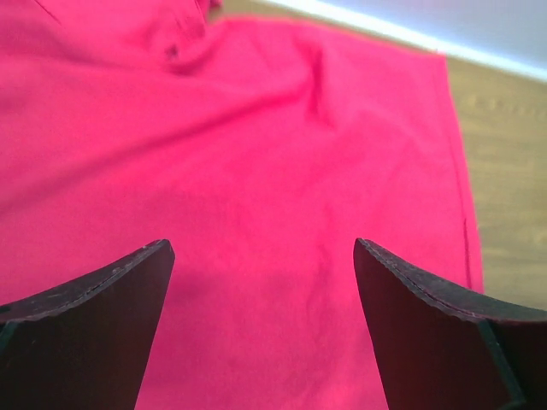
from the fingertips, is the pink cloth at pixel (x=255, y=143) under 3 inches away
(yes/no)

no

